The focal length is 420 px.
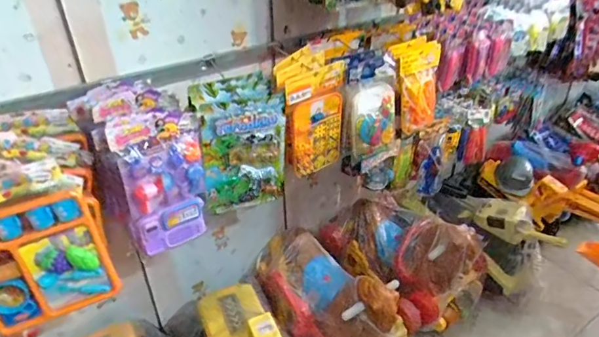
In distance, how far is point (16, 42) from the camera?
1028 millimetres

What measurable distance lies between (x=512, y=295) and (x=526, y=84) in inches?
36.95

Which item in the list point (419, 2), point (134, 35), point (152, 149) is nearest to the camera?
point (152, 149)

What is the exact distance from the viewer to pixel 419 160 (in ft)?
5.626

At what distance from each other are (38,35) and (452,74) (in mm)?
1407

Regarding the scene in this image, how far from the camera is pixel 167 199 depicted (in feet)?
3.570

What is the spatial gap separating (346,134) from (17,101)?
0.922 meters

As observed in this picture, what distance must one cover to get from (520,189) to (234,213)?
136.6 cm

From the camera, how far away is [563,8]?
1.487m

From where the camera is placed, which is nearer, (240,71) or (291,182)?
(240,71)

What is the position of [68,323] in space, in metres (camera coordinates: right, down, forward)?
(-0.793, 0.532, 1.439)

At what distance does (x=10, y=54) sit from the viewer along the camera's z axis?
1.033 m

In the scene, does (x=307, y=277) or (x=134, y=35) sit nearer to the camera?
(x=134, y=35)

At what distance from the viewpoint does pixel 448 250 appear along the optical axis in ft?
5.295

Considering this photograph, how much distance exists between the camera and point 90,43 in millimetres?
1103

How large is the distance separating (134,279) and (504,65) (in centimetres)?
170.8

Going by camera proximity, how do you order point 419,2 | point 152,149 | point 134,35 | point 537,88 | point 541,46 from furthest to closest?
point 537,88 → point 541,46 → point 419,2 → point 134,35 → point 152,149

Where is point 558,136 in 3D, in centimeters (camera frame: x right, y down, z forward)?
(151.6, -19.0, 245.7)

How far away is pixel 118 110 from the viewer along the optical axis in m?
1.039

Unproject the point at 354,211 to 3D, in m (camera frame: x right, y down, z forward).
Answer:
(0.268, 0.211, 2.055)

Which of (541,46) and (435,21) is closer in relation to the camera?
(435,21)

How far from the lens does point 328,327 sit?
5.124 feet

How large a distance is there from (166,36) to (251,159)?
43.4 cm
